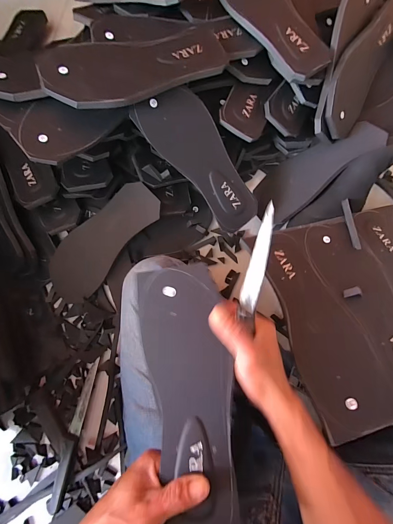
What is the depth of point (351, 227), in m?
0.41
